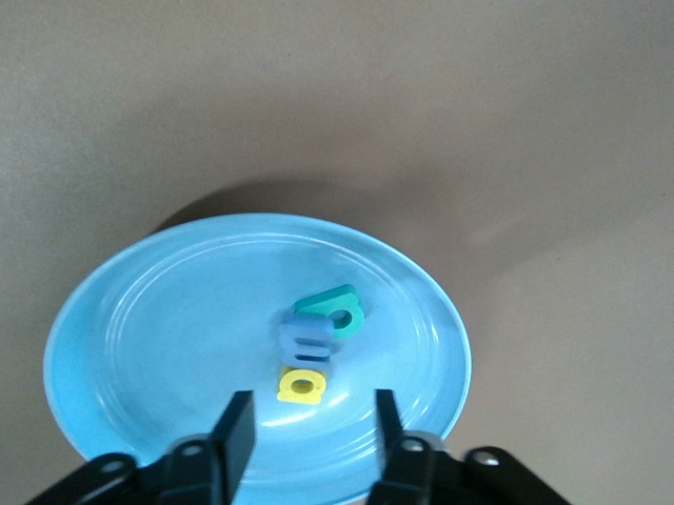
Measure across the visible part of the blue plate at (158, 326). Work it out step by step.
Real size ≈ 18.7 cm
Opposite edges: (43, 359), (471, 359)
Size in the image = 471 − 43 = 428 px
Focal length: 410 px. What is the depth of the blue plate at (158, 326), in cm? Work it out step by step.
Depth = focal length × real size ÷ size in the image = 410 × 18.7 ÷ 428 = 17.9 cm
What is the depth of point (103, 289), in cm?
16.6
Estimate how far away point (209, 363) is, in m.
0.21
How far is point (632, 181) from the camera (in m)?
0.19
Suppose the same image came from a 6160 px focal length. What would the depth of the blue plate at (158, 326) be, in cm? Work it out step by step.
Depth = focal length × real size ÷ size in the image = 6160 × 18.7 ÷ 428 = 269.1 cm
